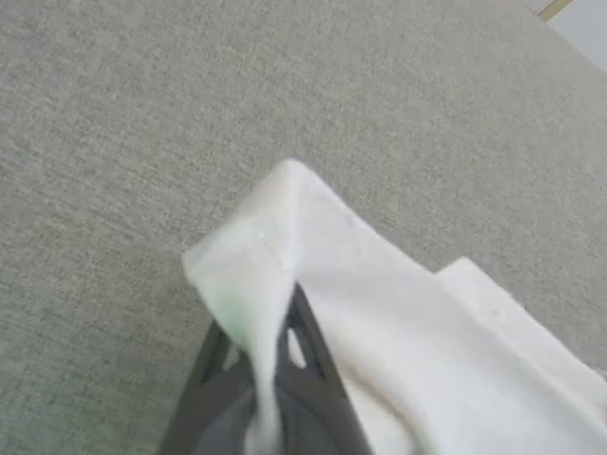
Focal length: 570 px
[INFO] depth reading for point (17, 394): 12.4 cm.
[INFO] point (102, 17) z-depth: 18.3 cm.
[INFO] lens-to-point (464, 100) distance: 28.6 cm.
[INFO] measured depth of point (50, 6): 17.3 cm.
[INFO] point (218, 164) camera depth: 18.3 cm.
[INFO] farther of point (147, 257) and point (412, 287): Point (147, 257).
